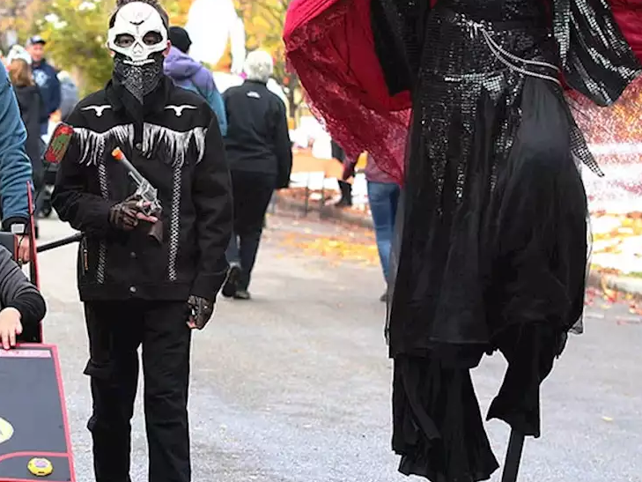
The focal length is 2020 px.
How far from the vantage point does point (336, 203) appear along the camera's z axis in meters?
26.9

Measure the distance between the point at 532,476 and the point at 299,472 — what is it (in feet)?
3.18

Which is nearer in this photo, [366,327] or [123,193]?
[123,193]

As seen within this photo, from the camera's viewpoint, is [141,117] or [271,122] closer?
[141,117]

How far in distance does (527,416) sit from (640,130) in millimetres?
1188

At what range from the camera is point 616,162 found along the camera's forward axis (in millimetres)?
7206

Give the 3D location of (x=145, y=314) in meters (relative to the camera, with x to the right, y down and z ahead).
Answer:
(-0.58, 0.24, 6.63)

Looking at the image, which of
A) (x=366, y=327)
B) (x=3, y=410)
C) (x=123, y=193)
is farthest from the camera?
(x=366, y=327)

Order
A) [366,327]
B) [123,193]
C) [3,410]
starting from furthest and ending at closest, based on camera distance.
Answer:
[366,327], [123,193], [3,410]

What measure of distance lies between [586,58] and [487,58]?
419 mm

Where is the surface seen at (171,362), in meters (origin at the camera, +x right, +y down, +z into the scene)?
(-0.49, 0.40, 6.60)

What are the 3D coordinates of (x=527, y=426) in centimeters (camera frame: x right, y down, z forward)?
(67, 61, 663)

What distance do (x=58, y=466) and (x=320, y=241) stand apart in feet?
54.3

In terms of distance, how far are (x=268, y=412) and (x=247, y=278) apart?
18.9ft

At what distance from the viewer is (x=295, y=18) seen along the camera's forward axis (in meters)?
6.89

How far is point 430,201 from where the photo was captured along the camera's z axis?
22.0 feet

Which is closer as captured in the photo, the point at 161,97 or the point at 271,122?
the point at 161,97

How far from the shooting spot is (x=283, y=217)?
86.3ft

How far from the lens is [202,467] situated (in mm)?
8287

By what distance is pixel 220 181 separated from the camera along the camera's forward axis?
6650 mm

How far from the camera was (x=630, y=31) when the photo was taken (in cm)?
685

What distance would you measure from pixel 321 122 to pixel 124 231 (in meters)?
1.07

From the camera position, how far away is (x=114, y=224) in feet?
21.1
